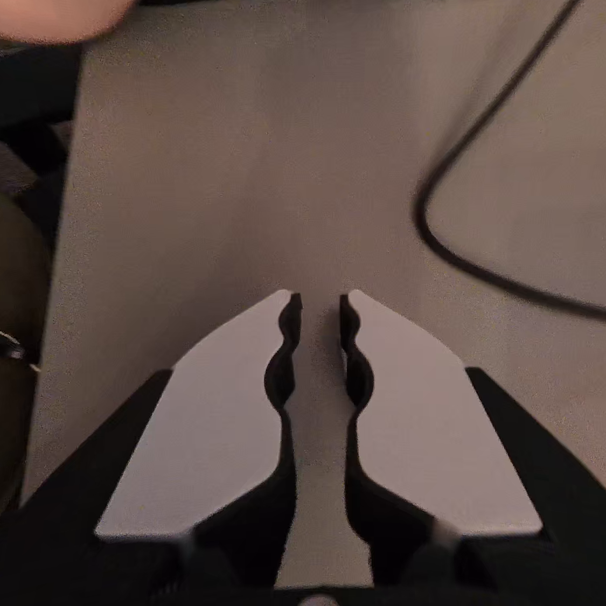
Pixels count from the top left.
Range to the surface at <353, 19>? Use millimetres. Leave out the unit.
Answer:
267
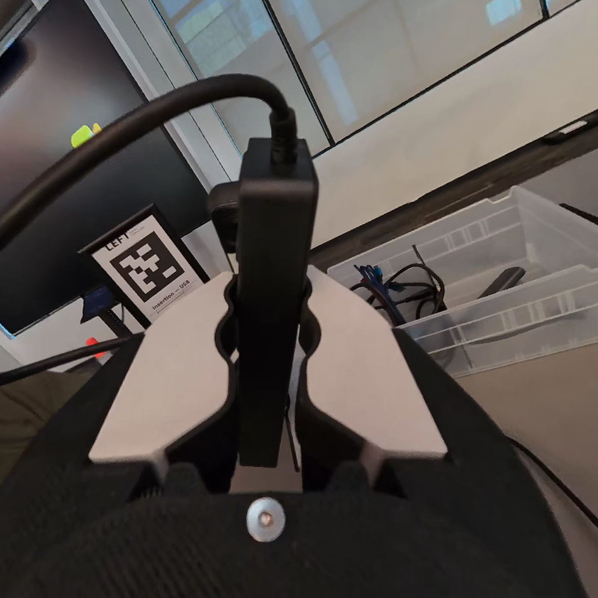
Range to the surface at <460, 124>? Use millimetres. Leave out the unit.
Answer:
2550
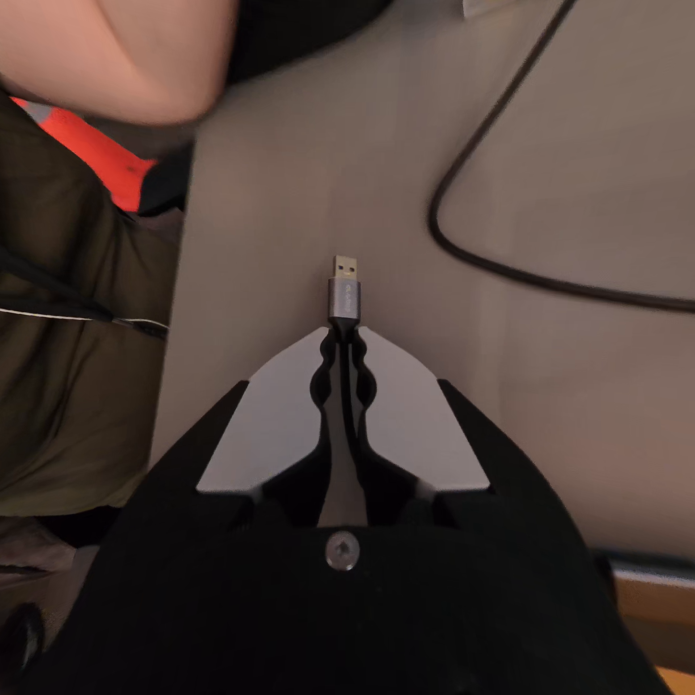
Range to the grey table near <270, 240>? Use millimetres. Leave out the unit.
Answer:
206
